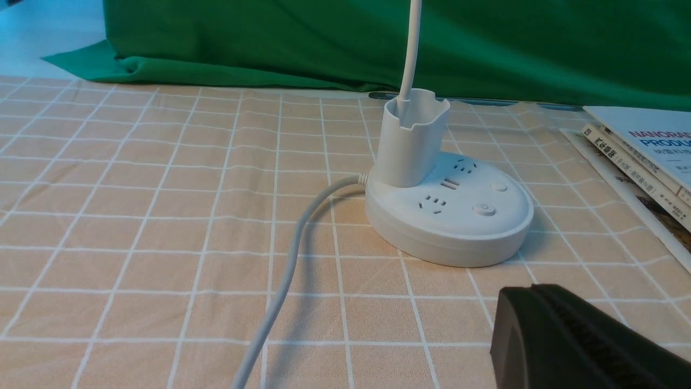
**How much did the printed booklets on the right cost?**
The photo doesn't show what the booklets cost, so I can't tell.

**Is point (312, 101) at a shallower depth than the pen cup seen at (410, 140)?**
no

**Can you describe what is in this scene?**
A white power outlet unit with a cord sits on a surface covered with a beige and white grid pattern. A white cup-like holder stands at its left side, and some printed papers or booklets lie to the right. Green fabric hangs along the back, and a dark gripper part shows at the lower right.

**Camera distance of the button seen at (483, 209)? Tell me briefly.**
The button seen at (483, 209) sits 364 mm from the camera.

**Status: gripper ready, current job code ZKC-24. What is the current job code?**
The current job code is ZKC-24.

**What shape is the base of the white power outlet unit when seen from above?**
It is rounded, like a disc or an oval.

